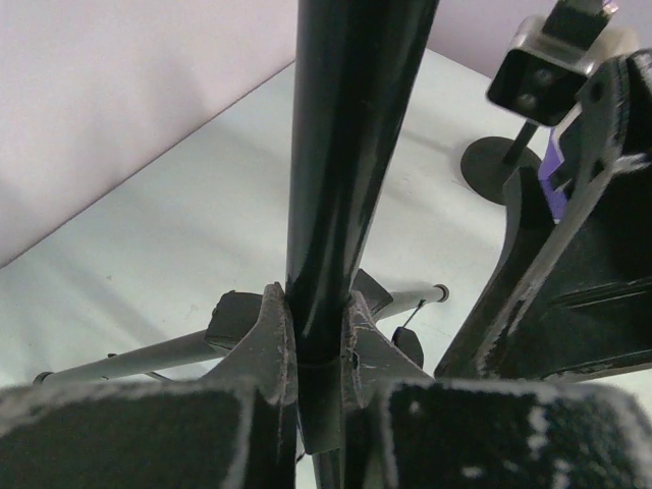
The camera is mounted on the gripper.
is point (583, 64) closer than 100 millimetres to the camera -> No
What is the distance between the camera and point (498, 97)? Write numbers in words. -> Two hundred twenty-five millimetres
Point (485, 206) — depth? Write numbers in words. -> Five hundred thirty-nine millimetres
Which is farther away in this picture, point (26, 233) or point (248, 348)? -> Point (26, 233)
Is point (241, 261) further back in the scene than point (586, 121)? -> Yes
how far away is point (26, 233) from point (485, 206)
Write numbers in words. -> Five hundred six millimetres
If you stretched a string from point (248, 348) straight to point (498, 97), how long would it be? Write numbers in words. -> One hundred ninety-six millimetres
